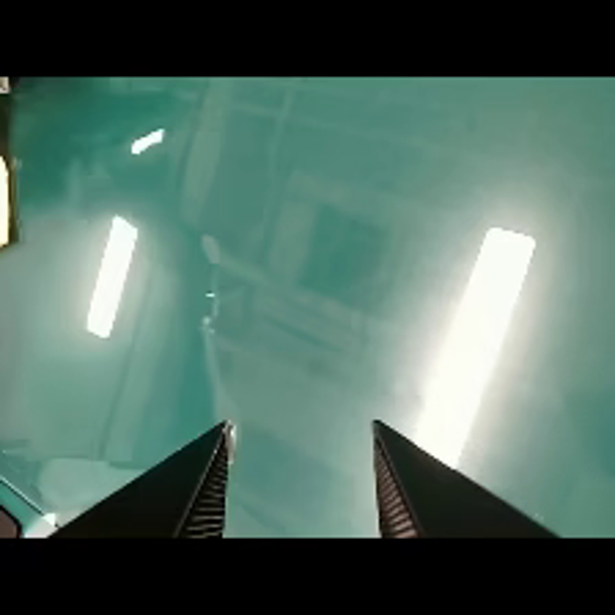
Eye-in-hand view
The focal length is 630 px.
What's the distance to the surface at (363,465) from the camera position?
32.0 centimeters
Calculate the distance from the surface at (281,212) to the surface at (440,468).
23.4 centimeters
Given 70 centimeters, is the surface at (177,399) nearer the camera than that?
yes
